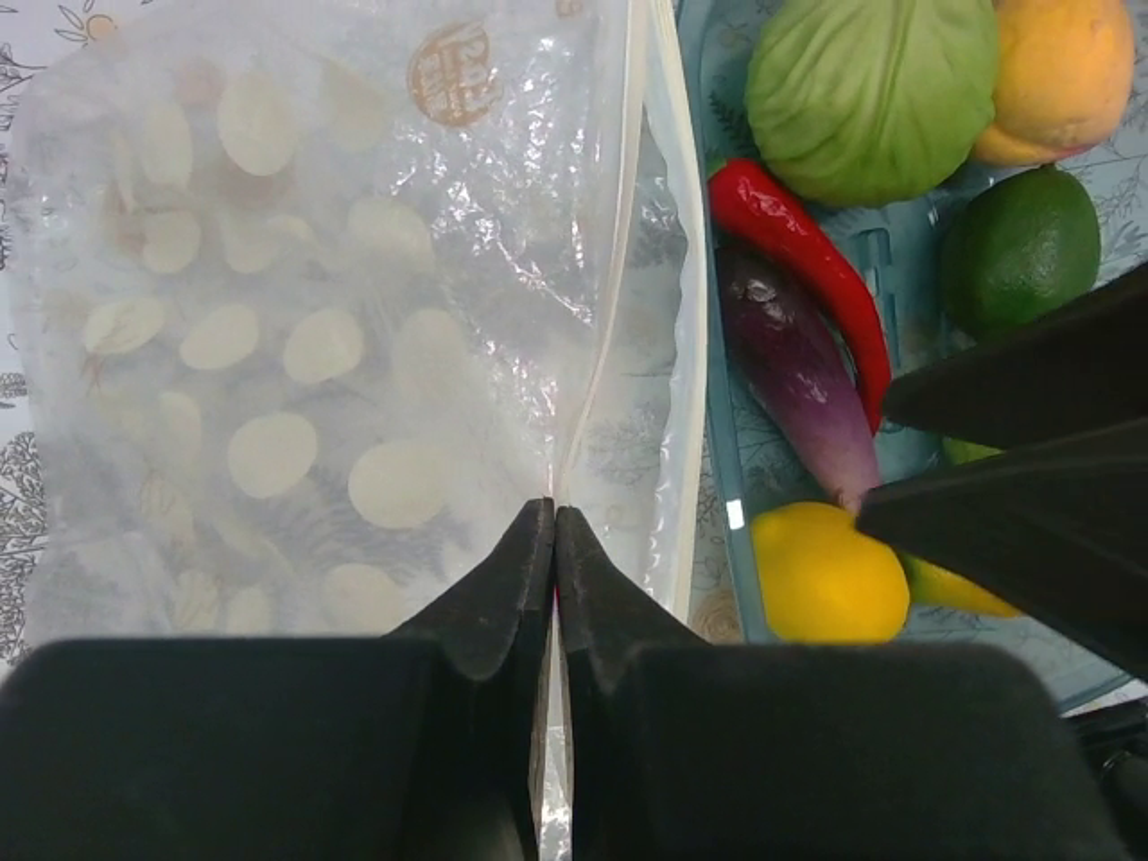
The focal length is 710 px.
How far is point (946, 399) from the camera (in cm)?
21.2
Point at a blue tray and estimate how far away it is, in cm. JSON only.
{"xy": [890, 243], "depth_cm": 36.1}
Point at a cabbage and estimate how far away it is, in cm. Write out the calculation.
Pixel: (867, 90)
Endpoints: (747, 103), (992, 103)
Apparent size = 992 − 747 = 245 px
Actual size ≈ 9.4 cm
Distance = focal length × actual size / apparent size = 710 × 9.4 / 245 = 27.2 cm
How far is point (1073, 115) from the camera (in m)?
0.294
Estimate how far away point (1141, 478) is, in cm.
14.2
